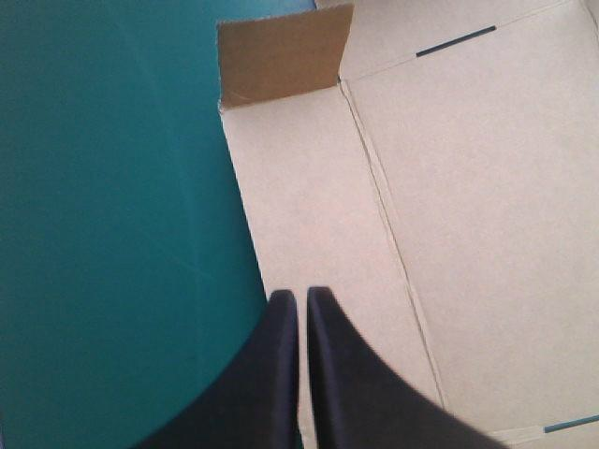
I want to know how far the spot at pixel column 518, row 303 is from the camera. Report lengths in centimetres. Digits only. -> 32.2
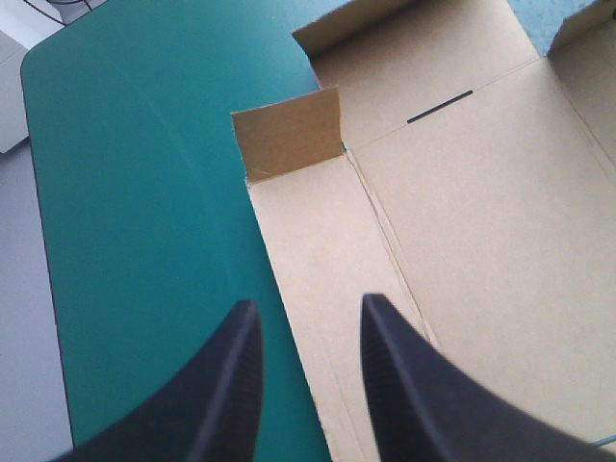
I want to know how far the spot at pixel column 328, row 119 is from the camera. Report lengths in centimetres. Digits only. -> 39.4
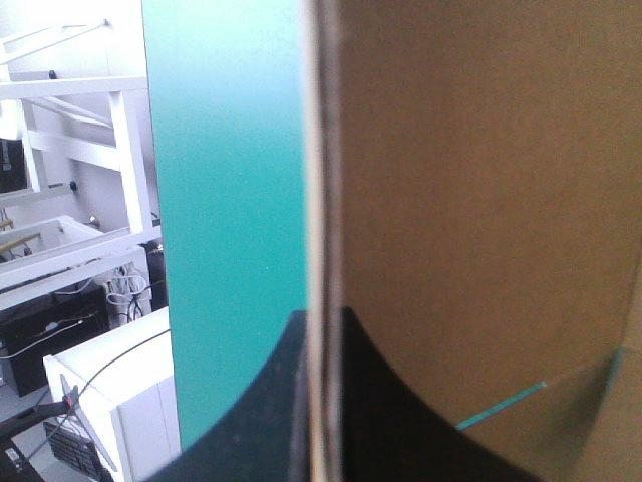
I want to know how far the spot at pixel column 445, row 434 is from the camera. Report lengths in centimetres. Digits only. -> 6.9
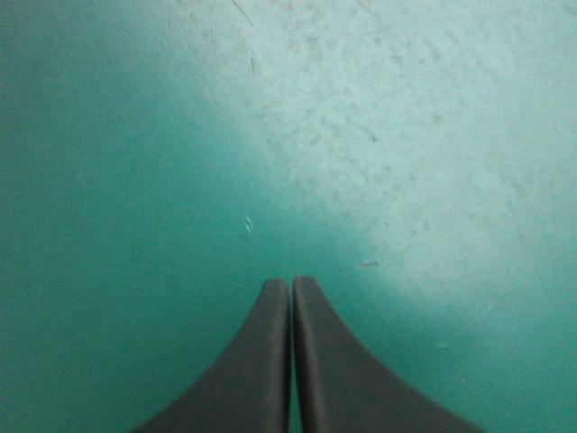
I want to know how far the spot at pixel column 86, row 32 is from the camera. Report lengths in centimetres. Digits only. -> 20.1
